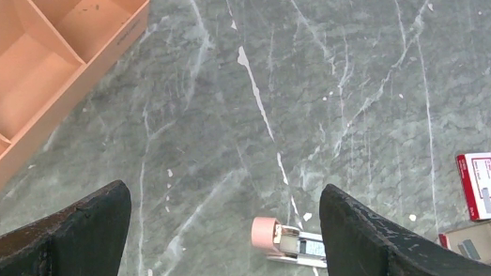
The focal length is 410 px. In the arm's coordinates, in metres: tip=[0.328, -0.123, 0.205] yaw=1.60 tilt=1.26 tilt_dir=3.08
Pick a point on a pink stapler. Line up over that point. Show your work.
Pink stapler: at (292, 246)
Going straight down, the gripper lands at: (168, 245)
Error right in the image ≈ 0.100 m
Error up in the image ≈ 0.001 m
Image right, in the arm's axes = (cos(yaw), sin(yaw)) = (cos(1.60), sin(1.60)) = (-0.029, 1.000)
Image up, in the arm's axes = (-sin(yaw), cos(yaw)) = (-1.000, -0.029)
Move = error right * image right + error up * image up = 0.100 * (-0.029, 1.000) + 0.001 * (-1.000, -0.029) = (-0.004, 0.100) m
New position = tip + move = (0.328, -0.123) + (-0.004, 0.100) = (0.324, -0.023) m
Distance to move = sqrt((-0.004)^2 + 0.100^2) = 0.100 m
Already lined up (within 0.02 m)? 0.100 >= 0.02, so no
